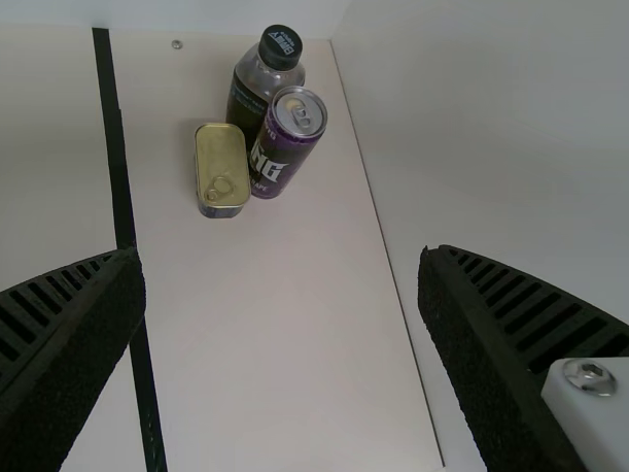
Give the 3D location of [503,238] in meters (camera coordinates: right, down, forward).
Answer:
(0.175, 0.002, 0.375)

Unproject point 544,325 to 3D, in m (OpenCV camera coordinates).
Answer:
(0.044, 0.017, 0.078)

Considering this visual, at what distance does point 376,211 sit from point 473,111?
199mm

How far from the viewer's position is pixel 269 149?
395 millimetres

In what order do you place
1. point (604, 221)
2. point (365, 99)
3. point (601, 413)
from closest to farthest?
point (601, 413) → point (604, 221) → point (365, 99)

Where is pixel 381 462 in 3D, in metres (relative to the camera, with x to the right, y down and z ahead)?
(0.075, 0.254, 0.454)

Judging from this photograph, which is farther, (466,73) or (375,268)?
(375,268)

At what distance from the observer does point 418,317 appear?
0.501 m

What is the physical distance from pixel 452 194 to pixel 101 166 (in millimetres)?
384

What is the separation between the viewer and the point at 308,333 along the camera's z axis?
0.470m

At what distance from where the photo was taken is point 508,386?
0.067 metres

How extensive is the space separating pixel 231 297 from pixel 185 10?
0.359 metres

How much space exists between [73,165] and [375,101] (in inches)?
14.46

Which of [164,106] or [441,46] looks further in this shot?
[164,106]

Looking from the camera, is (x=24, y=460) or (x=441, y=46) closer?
(x=24, y=460)

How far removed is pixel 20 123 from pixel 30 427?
18.85 inches

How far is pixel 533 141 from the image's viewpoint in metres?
0.334

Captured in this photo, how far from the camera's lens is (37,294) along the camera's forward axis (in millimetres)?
87

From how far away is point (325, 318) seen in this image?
0.482m

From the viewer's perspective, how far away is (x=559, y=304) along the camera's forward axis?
0.266 feet

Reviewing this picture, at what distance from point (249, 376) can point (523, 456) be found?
40.3 cm

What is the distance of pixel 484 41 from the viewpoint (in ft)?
1.188

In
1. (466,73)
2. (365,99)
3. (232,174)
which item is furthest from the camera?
(365,99)
